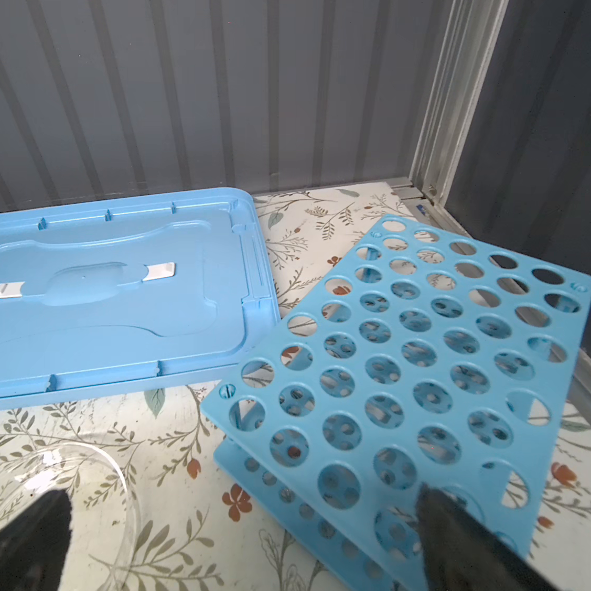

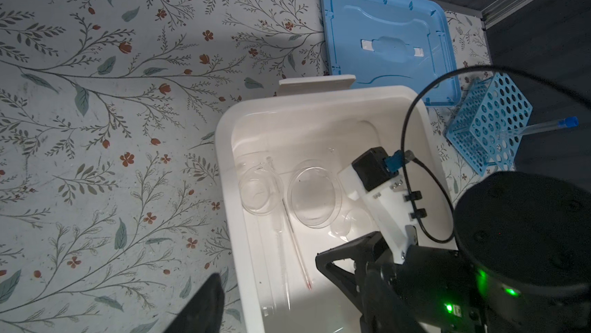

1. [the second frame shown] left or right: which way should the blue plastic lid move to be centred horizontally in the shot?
left
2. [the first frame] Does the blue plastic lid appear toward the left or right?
left
